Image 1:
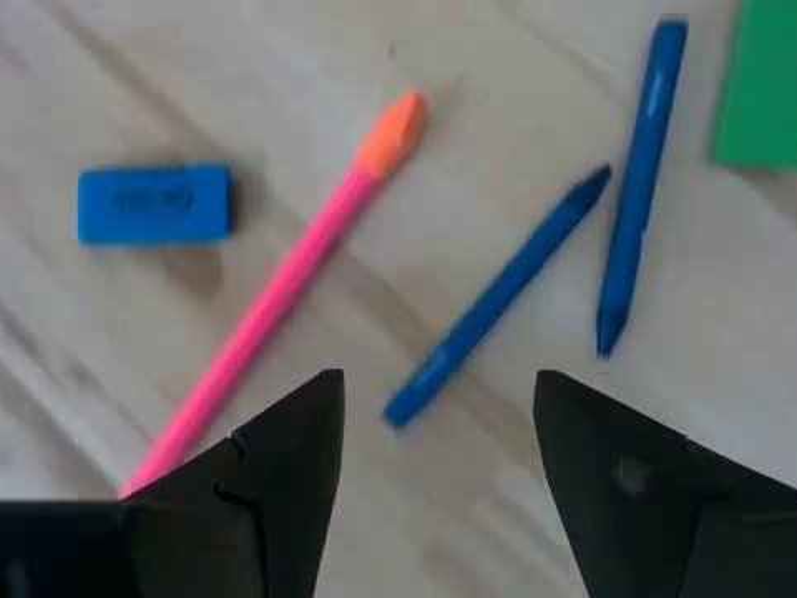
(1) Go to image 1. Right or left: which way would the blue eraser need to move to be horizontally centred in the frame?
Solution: right
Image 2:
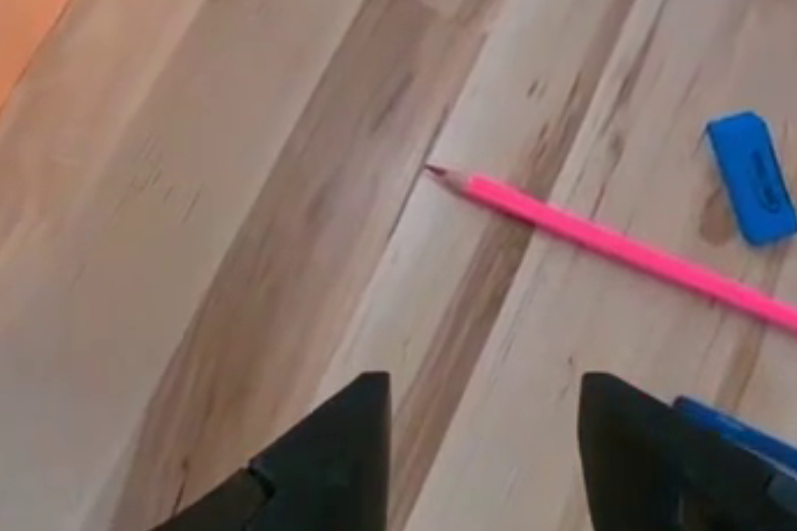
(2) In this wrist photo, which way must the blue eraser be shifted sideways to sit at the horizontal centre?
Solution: left
